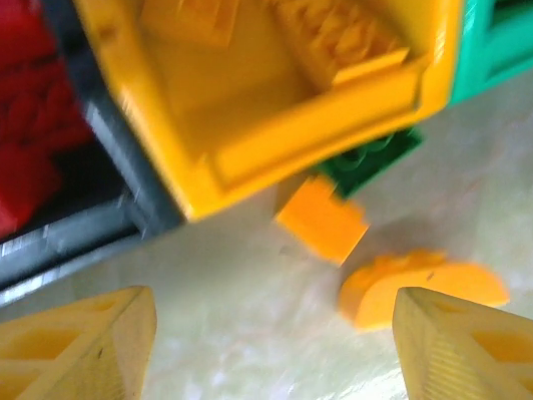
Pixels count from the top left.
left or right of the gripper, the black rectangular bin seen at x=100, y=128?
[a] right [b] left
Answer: b
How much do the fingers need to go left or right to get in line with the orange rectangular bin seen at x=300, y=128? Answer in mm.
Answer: 9 mm right
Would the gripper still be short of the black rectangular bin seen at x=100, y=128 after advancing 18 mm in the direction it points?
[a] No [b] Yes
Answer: b
